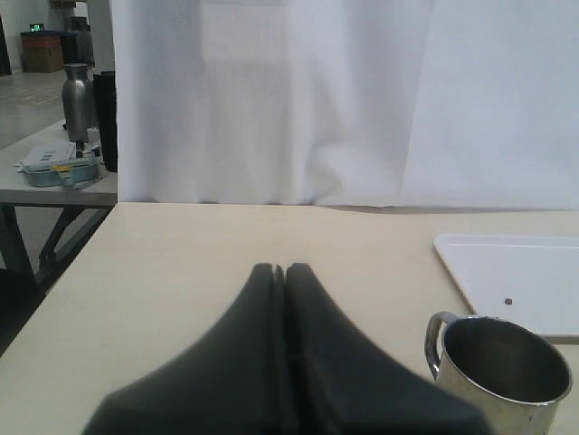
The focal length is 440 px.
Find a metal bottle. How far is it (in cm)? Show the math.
Position in the image: (77, 90)
Endpoints: (74, 64), (82, 139)
Size in pixels = √((82 - 74)² + (139 - 64)²) = 75 px
Real size ≈ 17.5 cm
Distance = focal length · real size / size in pixels = 440 · 17.5 / 75 = 102.7 cm
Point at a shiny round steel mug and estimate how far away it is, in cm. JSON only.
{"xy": [501, 367], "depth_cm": 32.6}
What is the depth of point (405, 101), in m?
0.647
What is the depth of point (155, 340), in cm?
44.1
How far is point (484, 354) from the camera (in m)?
0.329
